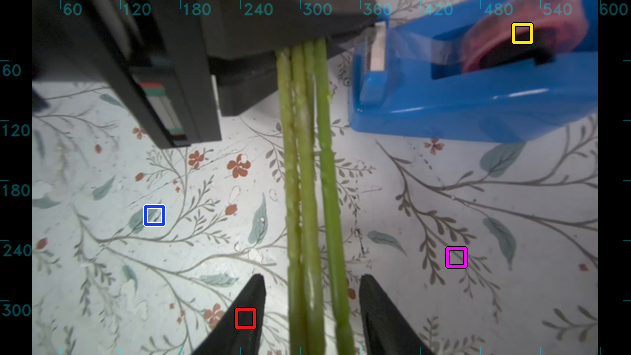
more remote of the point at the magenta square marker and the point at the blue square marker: the point at the blue square marker
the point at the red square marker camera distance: 7.1cm
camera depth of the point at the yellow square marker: 7.7cm
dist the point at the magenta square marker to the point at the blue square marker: 21.0cm
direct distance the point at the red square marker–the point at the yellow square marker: 14.5cm
